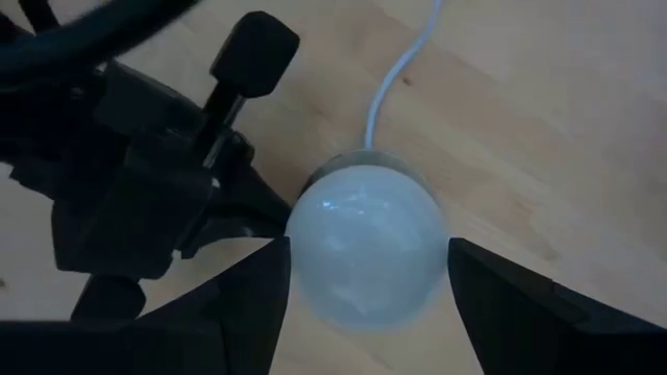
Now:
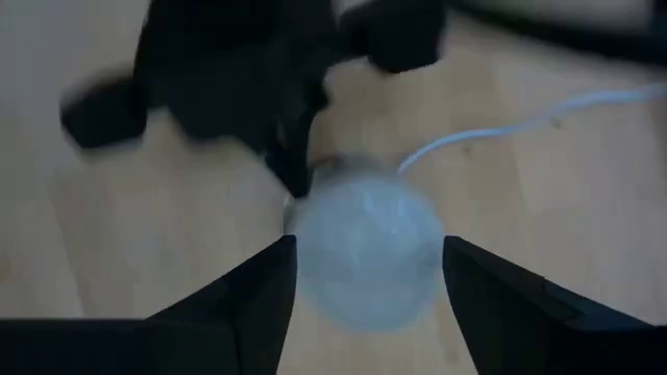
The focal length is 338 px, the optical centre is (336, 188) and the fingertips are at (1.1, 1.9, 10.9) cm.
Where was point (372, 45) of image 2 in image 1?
[237, 82]
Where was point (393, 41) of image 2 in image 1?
[246, 66]
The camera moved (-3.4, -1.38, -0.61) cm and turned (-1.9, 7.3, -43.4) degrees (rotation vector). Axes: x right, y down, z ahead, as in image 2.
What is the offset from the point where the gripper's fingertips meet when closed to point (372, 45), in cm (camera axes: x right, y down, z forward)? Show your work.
In image 1: (237, 82)
Lens distortion: small
With the camera's turn undone = (237, 82) rotated by (1.9, -7.3, 43.4) degrees = (301, 11)
Parallax in x = 301 - 372 = -71 px
Pixels from centre = 301 - 336 = -35 px
Depth = (focal length · move right - pixels from centre · move ahead) / parallax = (338 · (-3.4) - (-35) · (-0.61)) / (-71) = (-1149.2 - 21.35) / (-71) = -1170.55 / (-71) = 16.5 cm
Right of the camera = (x - centre x) · depth / focal length = (372 - 336) · 16.5 / 338 = 1.8 cm
Down from the camera = (y - centre y) · depth / focal length = (45 - 188) · 16.5 / 338 = -7.0 cm
Offset = (right, down, depth) - fingertips = (1.8, -7.0, 16.5) - (1.1, 1.9, 10.9) = (0.7, -8.9, 5.6) cm
Would closing now pinch that exact spot? no
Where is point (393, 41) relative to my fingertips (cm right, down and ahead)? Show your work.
In image 1: (246, 66)
Lens distortion: small
With the camera's turn undone = (246, 66) rotated by (1.9, -7.3, 43.4) degrees = (320, 6)
Parallax in x = 320 - 393 = -73 px
Pixels from centre = 320 - 336 = -16 px
Depth = (focal length · move right - pixels from centre · move ahead) / parallax = (338 · (-3.4) - (-16) · (-0.61)) / (-73) = (-1149.2 - 9.76) / (-73) = -1158.96 / (-73) = 15.9 cm
Right of the camera = (x - centre x) · depth / focal length = (393 - 336) · 15.9 / 338 = 2.7 cm
Down from the camera = (y - centre y) · depth / focal length = (41 - 188) · 15.9 / 338 = -6.9 cm
Offset = (right, down, depth) - fingertips = (2.7, -6.9, 15.9) - (1.1, 1.9, 10.9) = (1.6, -8.8, 5.0) cm
Would closing now pinch that exact spot? no
